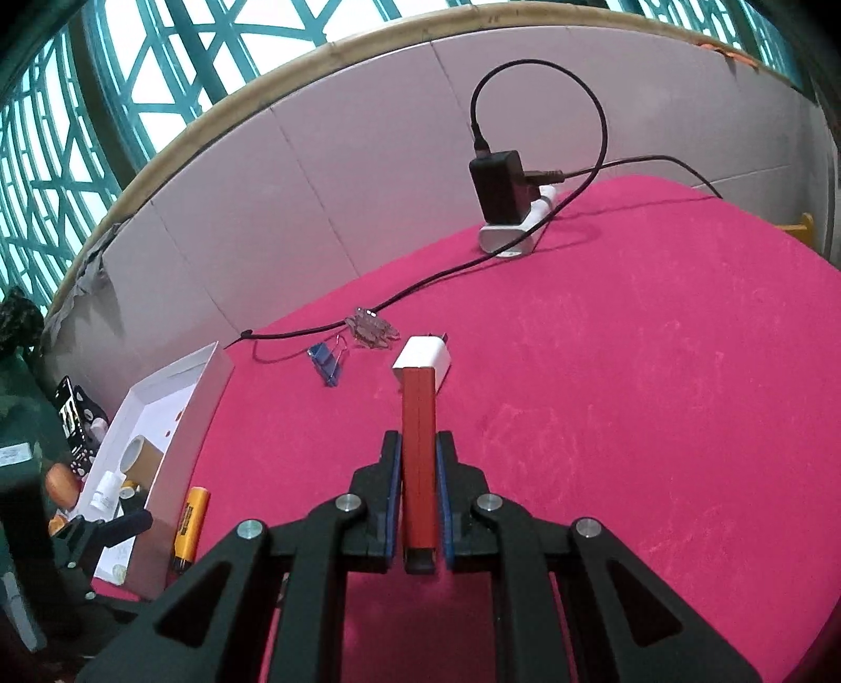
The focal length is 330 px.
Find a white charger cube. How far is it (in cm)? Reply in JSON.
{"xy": [421, 352], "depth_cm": 20.4}
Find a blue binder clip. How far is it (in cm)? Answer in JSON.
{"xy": [325, 359], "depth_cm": 24.9}
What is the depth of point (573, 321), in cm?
20.3
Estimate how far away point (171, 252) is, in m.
0.322
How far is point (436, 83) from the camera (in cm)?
26.9
